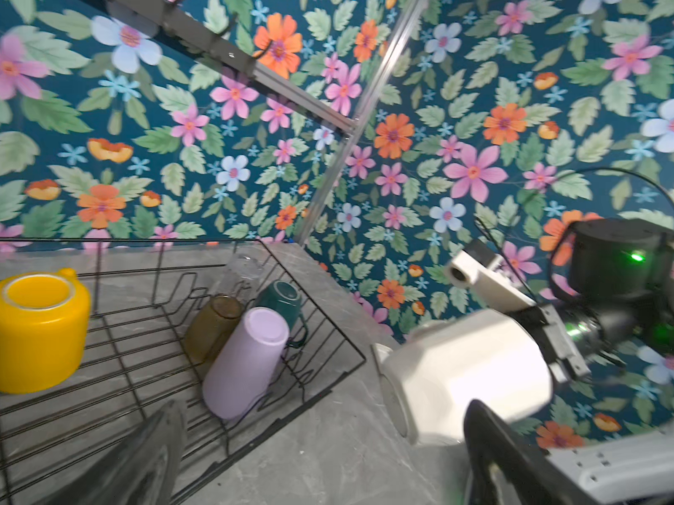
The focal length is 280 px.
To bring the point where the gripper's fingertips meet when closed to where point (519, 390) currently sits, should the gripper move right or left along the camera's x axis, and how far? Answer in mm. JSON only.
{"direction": "right", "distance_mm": 139}

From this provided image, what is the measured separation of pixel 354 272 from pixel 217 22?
0.686 metres

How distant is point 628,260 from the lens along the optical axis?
10.25 inches

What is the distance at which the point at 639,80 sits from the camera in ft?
1.891

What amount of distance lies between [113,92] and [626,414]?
1122 mm

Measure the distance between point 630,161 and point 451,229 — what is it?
0.354m

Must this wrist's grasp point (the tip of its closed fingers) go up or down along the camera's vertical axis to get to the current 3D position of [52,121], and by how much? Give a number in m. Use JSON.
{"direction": "up", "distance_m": 0.232}

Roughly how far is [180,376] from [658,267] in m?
0.558

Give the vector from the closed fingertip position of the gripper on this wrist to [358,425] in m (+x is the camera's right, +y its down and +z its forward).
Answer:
(0.042, 0.238, 0.410)

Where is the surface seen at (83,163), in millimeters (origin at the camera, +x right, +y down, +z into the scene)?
(-419, -138, 450)

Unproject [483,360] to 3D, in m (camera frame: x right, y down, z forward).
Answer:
(0.109, 0.076, 0.214)

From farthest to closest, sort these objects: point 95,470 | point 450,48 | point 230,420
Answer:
point 450,48, point 230,420, point 95,470

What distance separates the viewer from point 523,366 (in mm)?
213

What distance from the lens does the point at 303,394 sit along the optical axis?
1.599 feet

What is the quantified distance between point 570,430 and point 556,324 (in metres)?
0.625

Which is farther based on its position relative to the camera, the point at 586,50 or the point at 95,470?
the point at 586,50

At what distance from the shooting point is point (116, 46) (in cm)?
40.6

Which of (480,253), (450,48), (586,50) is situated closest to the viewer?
(480,253)

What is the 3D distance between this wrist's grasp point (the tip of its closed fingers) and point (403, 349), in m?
0.160

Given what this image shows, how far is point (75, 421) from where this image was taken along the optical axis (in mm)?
303

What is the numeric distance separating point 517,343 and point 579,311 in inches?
4.19

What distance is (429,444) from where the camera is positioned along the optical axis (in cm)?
20.5

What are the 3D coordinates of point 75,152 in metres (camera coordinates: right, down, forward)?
(-0.418, -0.150, 0.434)

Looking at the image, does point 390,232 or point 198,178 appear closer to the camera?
point 198,178

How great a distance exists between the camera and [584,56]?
24.26 inches

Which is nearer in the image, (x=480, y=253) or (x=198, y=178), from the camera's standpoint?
(x=480, y=253)

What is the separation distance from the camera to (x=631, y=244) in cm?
25.8
